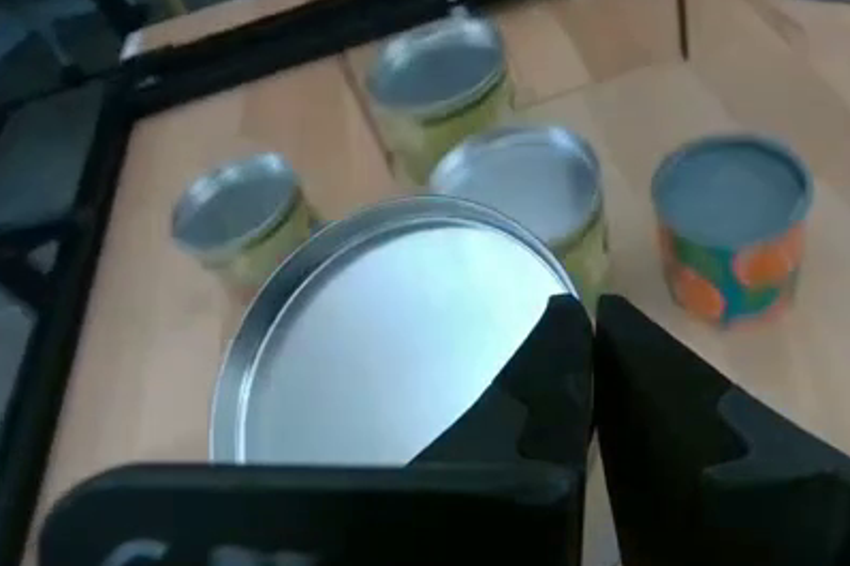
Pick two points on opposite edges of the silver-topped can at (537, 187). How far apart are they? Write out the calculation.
Actual span ≈ 6.8 cm
Edge pixels: (472, 139), (607, 240)
Span in pixels = √((607 − 472)² + (240 − 139)²) = 169 px
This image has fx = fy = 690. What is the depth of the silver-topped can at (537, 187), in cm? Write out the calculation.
Depth = focal length × actual span / span in pixels = 690 × 6.8 / 169 = 27.8 cm
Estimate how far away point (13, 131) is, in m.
2.553
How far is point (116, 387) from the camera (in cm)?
41.8
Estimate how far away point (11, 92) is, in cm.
277.9
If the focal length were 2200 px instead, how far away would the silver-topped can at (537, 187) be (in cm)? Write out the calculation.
Depth = focal length × actual span / span in pixels = 2200 × 6.8 / 169 = 88.5 cm
